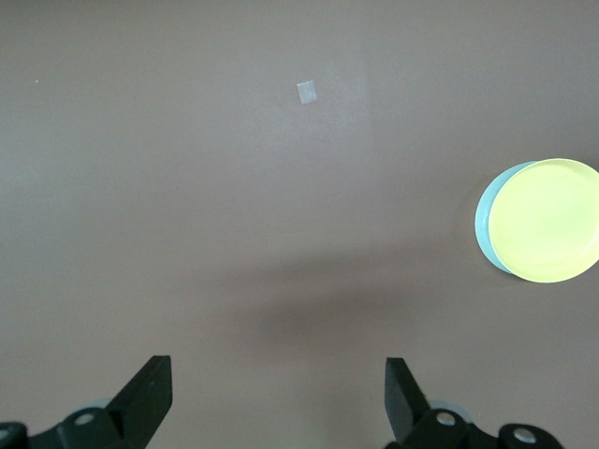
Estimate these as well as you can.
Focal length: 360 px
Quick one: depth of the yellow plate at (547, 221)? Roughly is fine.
54 cm
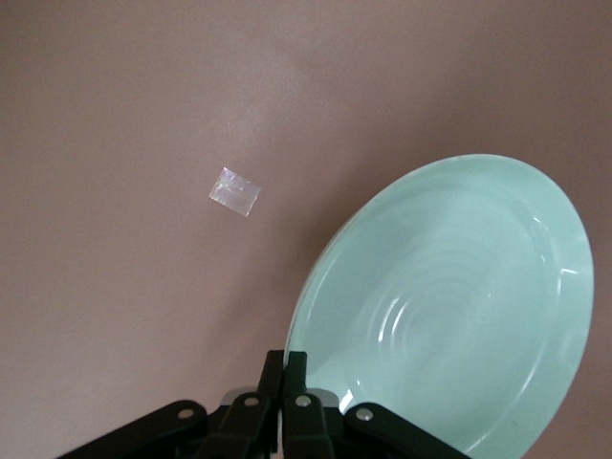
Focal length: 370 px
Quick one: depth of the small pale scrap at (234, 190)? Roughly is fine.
25 cm
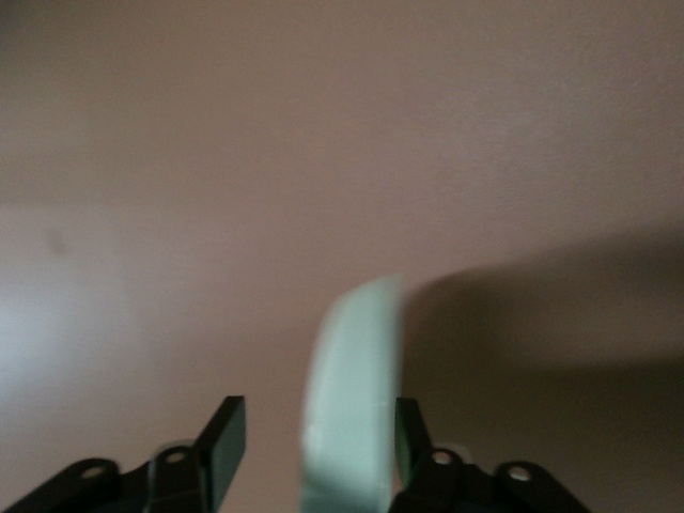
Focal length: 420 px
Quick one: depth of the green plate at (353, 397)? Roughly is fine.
17 cm
